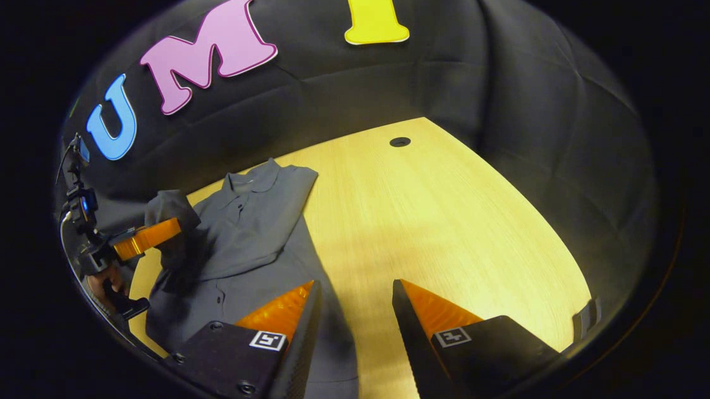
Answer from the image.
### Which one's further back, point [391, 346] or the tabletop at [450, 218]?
That's the tabletop at [450, 218].

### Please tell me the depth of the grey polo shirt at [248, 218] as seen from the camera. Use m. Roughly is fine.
Estimated at 0.40 m.

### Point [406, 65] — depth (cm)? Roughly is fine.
That's 41 cm.

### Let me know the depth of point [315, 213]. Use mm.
Looks like 365 mm.

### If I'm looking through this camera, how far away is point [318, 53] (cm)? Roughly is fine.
About 34 cm from the camera.

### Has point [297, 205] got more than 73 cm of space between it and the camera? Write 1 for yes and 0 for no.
0

